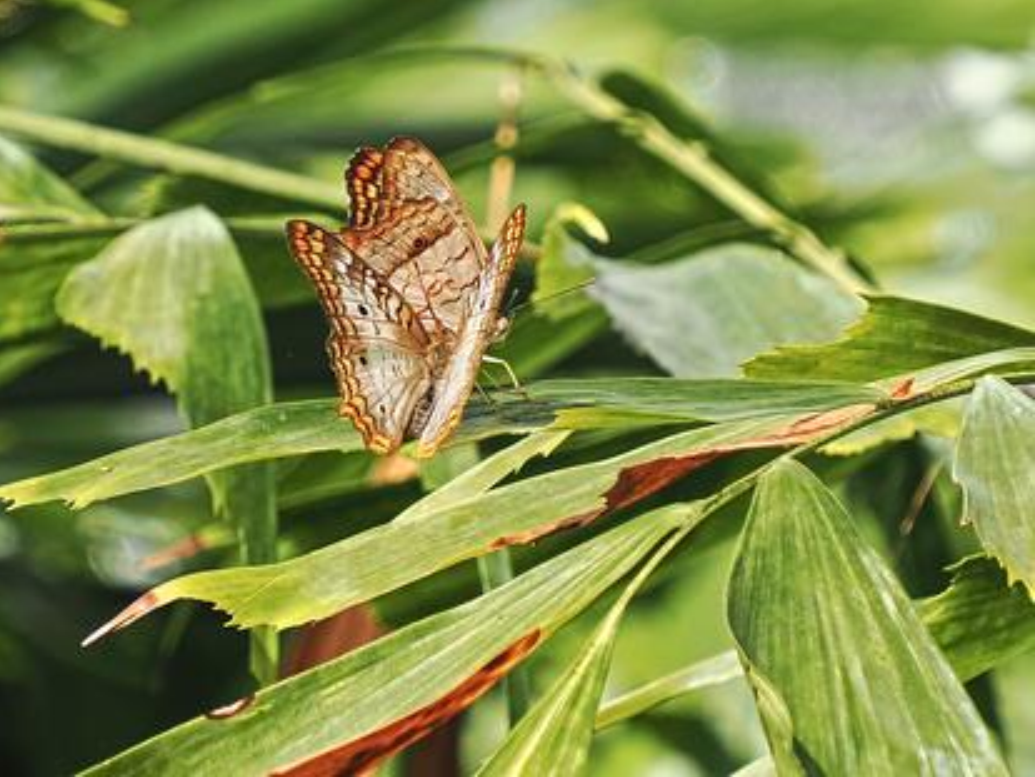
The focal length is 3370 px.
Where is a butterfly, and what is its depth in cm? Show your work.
Position in the image: (406, 296)
Opposite edges: (401, 138), (418, 455)
Apparent span = √((418 - 401)² + (455 - 138)²) = 317 px
Actual span ≈ 4.4 cm
Depth = focal length · actual span / apparent span = 3370 · 4.4 / 317 = 46.8 cm
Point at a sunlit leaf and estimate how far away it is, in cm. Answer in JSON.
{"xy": [483, 423], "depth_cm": 44.7}
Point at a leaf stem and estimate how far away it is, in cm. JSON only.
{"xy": [143, 153], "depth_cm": 57.3}
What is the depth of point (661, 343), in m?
0.510
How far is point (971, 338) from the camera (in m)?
0.444
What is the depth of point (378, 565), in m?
0.404
